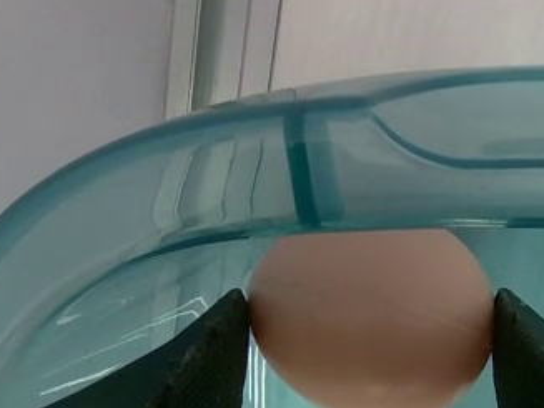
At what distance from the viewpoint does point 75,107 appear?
18.4 centimetres

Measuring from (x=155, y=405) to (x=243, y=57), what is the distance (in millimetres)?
99

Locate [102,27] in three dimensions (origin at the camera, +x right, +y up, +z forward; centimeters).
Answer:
(-4.2, 4.5, 17.5)

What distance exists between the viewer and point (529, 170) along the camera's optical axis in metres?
0.073

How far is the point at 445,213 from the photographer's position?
0.258 feet

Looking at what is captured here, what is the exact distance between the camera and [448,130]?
77 millimetres

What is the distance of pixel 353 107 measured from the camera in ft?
0.262

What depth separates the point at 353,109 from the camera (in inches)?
3.13

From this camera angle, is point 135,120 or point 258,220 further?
point 135,120

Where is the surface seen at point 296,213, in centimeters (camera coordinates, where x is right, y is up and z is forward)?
(0.3, -0.1, 8.5)

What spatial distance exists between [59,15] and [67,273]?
10.0 centimetres

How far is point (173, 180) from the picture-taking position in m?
0.091

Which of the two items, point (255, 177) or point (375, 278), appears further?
point (375, 278)

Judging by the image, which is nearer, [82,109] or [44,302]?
[44,302]

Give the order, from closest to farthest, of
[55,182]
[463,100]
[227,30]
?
[463,100] < [55,182] < [227,30]

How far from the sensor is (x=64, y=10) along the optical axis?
17.8cm

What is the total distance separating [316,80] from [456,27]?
0.116 feet

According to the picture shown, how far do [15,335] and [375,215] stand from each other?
6.3 cm

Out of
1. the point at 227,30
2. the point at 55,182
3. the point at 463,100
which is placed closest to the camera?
the point at 463,100

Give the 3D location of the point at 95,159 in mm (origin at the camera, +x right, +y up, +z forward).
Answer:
(-24, 6, 97)

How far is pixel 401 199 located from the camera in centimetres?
7.9

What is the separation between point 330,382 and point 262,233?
54 millimetres

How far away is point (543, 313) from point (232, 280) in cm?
8.1
